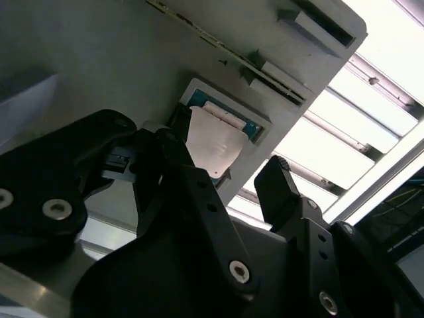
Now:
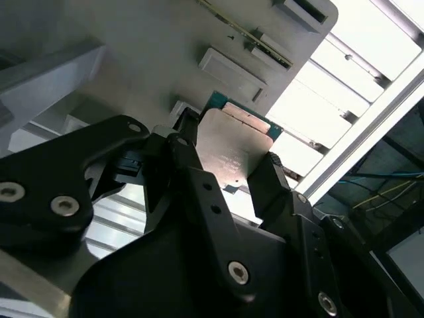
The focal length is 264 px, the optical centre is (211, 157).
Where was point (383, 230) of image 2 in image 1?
[389, 237]
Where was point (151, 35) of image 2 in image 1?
[118, 62]
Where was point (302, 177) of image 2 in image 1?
hidden
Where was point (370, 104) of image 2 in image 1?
[400, 138]
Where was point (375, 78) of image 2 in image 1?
[405, 105]
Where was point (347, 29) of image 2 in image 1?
[375, 48]
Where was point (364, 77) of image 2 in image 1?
[393, 106]
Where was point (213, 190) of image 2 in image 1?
on the gripper
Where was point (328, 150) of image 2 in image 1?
[346, 190]
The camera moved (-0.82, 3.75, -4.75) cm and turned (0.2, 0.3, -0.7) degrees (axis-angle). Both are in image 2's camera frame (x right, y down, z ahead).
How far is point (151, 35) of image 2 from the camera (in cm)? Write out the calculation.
In image 1: (118, 62)
Lens distortion: small
Without the rotation = (118, 62) rotated by (-0.2, -0.3, 0.7) degrees = (118, 62)
Shift in x = 118 - 151 = -33 px
Pixels from centre = 118 - 211 = -93 px
Depth = (focal length * move right - pixels from centre * move ahead) / shift = (264 * (-0.82) - (-93) * (-4.75)) / (-33) = (-216.48 - 441.75) / (-33) = -658.23 / (-33) = 19.9 cm
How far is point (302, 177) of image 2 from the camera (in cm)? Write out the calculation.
In image 1: hidden, so can't triangulate
Depth by eye: about 28.4 cm
